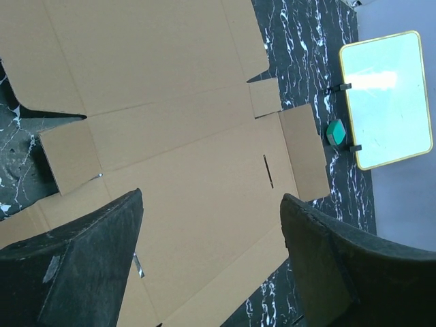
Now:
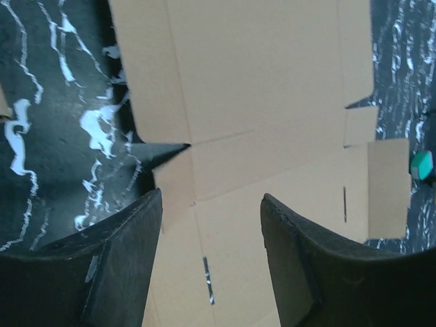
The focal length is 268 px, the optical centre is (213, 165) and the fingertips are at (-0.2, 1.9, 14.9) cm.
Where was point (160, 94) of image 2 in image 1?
[41, 67]
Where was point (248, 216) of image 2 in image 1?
[164, 186]
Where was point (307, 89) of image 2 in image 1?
[204, 65]
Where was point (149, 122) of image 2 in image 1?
[30, 91]
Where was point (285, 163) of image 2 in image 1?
[194, 133]
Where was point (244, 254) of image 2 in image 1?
[169, 223]
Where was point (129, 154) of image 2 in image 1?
[19, 128]
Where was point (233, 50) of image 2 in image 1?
[118, 30]
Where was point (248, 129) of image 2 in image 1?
[148, 101]
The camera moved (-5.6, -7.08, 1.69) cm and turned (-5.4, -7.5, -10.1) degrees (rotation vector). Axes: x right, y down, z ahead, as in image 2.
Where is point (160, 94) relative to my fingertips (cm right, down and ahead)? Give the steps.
Same point in image 1: (41, 67)
Lens distortion: small
Without the rotation = (41, 67) rotated by (5.4, 7.5, 10.1) degrees = (102, 20)
Parallax in y = 20 − 94 = -74 px
Pixels from centre = 20 − 165 = -145 px
Depth = (focal length × move down − pixels from centre × move ahead) / parallax = (268 × (-7.08) − (-145) × 1.69) / (-74) = (-1897.44 − (-245.05)) / (-74) = -1652.39 / (-74) = 22.3 cm
Right of the camera = (x − centre x) × depth / focal length = (160 − 213) × 22.3 / 268 = -4.4 cm
Down from the camera = (y − centre y) × depth / focal length = (94 − 165) × 22.3 / 268 = -5.9 cm
Offset = (right, down, depth) − fingertips = (-4.4, -5.9, 22.3) − (-0.2, 1.9, 14.9) = (-4.2, -7.8, 7.4) cm
Is that point where the fingertips would close? no
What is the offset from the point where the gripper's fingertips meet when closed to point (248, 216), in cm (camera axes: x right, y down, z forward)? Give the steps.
Same point in image 1: (164, 186)
Lens distortion: small
Without the rotation = (164, 186) rotated by (5.4, 7.5, 10.1) degrees = (199, 155)
Parallax in y = 155 − 216 = -61 px
Pixels from centre = 155 − 165 = -10 px
Depth = (focal length × move down − pixels from centre × move ahead) / parallax = (268 × (-7.08) − (-10) × 1.69) / (-61) = (-1897.44 − (-16.9)) / (-61) = -1880.54 / (-61) = 30.8 cm
Right of the camera ≈ 4.1 cm
Down from the camera ≈ 6.0 cm
Offset = (right, down, depth) − fingertips = (4.1, 6.0, 30.8) − (-0.2, 1.9, 14.9) = (4.3, 4.1, 15.9) cm
Is that point where the fingertips would close? no
